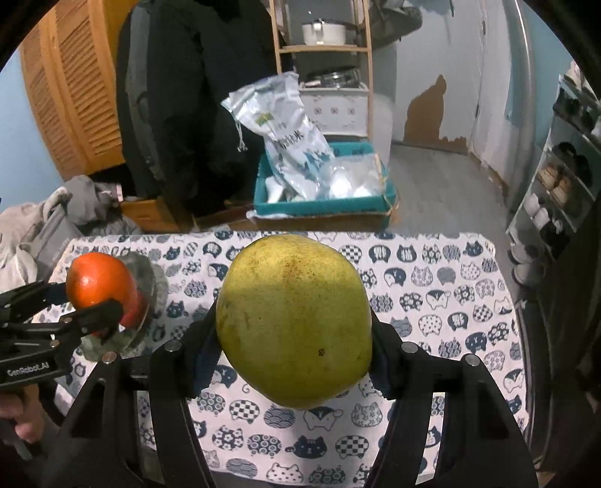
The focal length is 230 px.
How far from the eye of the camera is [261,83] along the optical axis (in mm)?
471

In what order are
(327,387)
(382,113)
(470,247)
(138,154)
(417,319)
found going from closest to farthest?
(327,387)
(417,319)
(470,247)
(138,154)
(382,113)

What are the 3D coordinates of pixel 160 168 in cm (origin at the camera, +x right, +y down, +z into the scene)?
(-38.9, -22.3, 59.4)

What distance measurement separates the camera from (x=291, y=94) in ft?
1.760

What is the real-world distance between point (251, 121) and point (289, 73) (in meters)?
0.185

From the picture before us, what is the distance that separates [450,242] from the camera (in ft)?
1.193

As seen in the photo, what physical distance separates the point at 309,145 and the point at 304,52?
52.3 centimetres

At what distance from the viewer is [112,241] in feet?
1.593

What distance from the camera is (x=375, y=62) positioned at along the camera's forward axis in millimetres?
713

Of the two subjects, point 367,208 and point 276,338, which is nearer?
point 276,338

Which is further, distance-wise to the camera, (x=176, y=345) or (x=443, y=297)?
(x=443, y=297)

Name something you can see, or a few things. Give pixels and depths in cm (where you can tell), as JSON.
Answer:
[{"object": "orange", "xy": [100, 285], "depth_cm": 12.1}, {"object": "plate", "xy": [150, 277]}, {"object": "large yellow-green pear", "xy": [293, 319], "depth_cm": 6.7}]

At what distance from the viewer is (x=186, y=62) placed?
41.6 centimetres

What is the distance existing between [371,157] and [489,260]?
335mm

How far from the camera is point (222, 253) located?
41.8 centimetres

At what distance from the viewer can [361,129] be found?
26.47 inches

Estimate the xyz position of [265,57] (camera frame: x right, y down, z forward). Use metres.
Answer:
(-0.081, -0.588, 0.560)

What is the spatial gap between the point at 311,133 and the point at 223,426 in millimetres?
695
